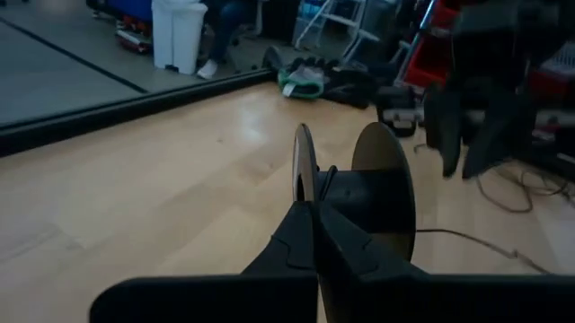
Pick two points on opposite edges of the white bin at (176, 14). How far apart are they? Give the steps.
Physical size ≈ 40.5 cm
Opposite edges: (153, 37), (199, 37)
Size in the image = 199 - 153 = 46 px
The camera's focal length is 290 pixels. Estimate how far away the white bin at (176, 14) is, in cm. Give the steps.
Depth = focal length * physical size / size in the image = 290 * 40.5 / 46 = 255.3 cm
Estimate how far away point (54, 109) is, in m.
1.684
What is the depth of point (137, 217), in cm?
21.6
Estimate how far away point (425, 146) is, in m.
0.487
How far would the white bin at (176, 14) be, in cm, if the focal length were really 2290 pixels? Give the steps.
Depth = focal length * physical size / size in the image = 2290 * 40.5 / 46 = 2016.2 cm
